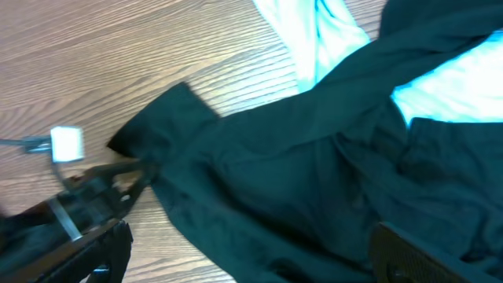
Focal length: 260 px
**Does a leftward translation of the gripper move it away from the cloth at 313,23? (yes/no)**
yes

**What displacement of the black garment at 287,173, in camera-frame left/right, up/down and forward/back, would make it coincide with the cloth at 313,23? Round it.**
right 0.03 metres, then up 0.20 metres, then back 0.00 metres

